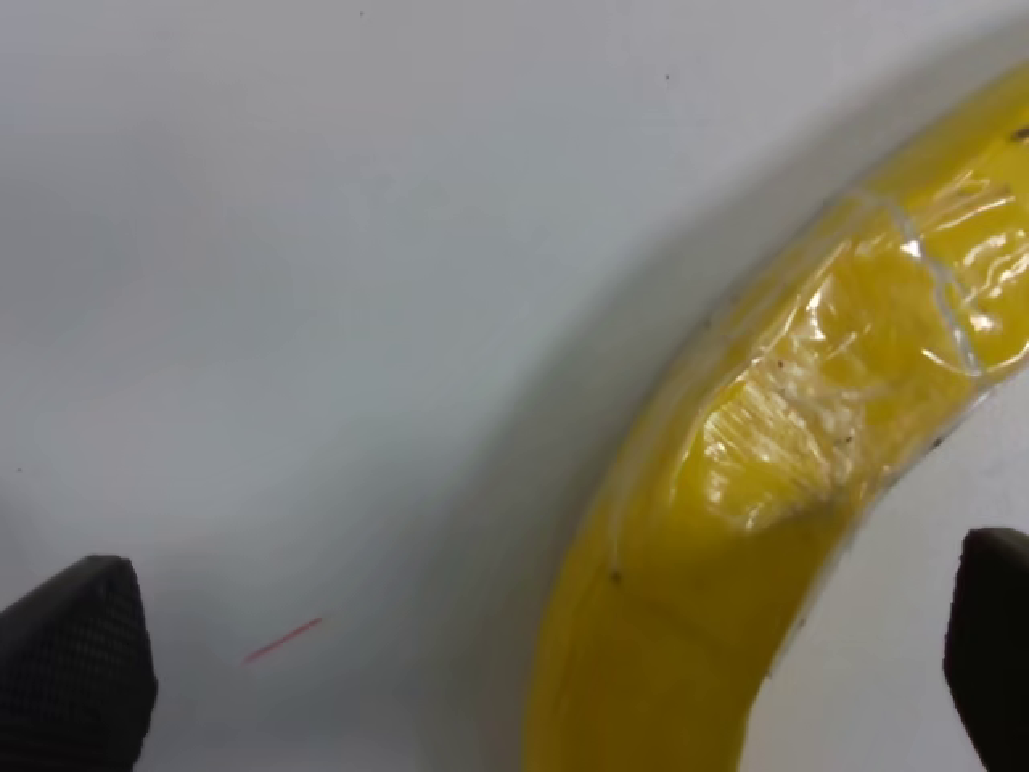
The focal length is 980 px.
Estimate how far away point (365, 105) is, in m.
0.155
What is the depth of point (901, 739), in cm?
16.4
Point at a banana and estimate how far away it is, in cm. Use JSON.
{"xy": [877, 328], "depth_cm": 13.1}
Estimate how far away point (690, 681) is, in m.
0.135
